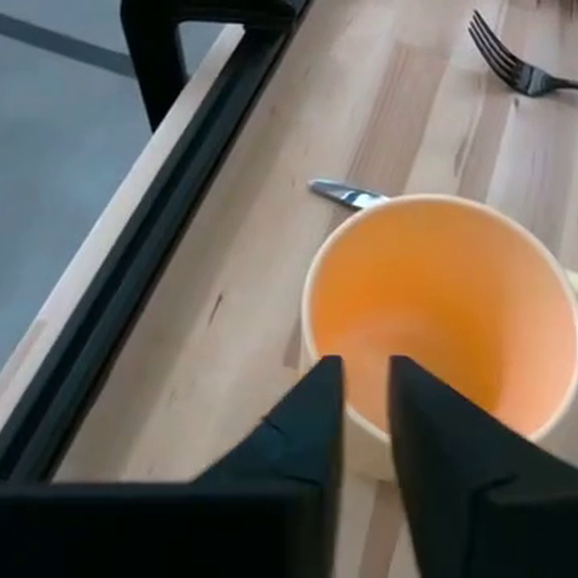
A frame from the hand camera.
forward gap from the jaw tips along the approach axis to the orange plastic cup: 3.7in
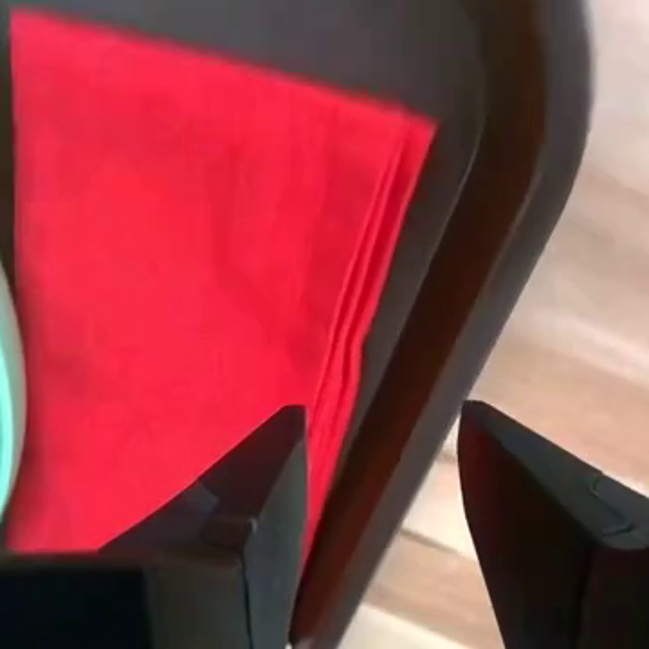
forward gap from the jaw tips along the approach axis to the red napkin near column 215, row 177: 2.9in
